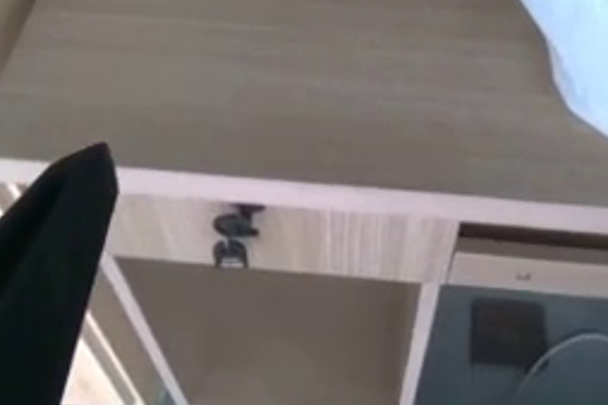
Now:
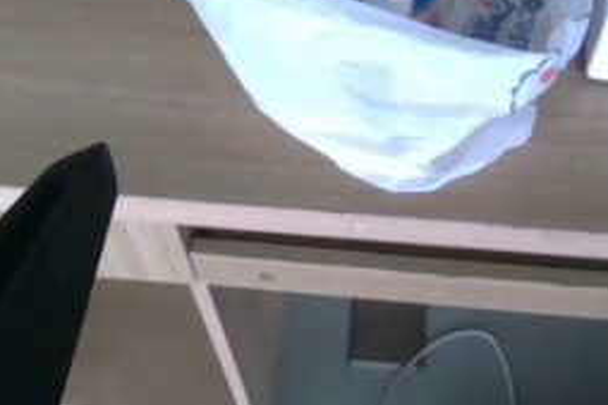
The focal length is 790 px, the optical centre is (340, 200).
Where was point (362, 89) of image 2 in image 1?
out of view
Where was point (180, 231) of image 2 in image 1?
[460, 229]
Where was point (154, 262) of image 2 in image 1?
[414, 261]
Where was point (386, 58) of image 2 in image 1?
out of view
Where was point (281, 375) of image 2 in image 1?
hidden
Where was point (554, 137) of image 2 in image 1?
out of view
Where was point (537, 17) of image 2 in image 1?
out of view
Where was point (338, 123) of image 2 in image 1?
out of view
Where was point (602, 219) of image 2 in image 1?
out of view
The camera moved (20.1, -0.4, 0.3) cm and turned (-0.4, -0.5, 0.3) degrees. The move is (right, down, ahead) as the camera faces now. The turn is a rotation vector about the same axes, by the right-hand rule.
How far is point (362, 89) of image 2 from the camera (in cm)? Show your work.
Same point in image 1: out of view, so can't triangulate
Estimated depth ~ 44.6 cm
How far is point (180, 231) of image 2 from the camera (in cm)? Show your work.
Same point in image 1: (460, 229)
Lens distortion: small
Corrected for the turn = (460, 229) rotated by (0.4, 0.5, -0.3) degrees = (467, 223)
Parallax in x = 467 - 180 = 287 px
Pixels from centre = 467 - 340 = 127 px
Depth = (focal length * move right - pixels from centre * move ahead) / parallax = (790 * 20.1 - 127 * 0.3) / 287 = (15879 - 38.1) / 287 = 15840.9 / 287 = 55.2 cm
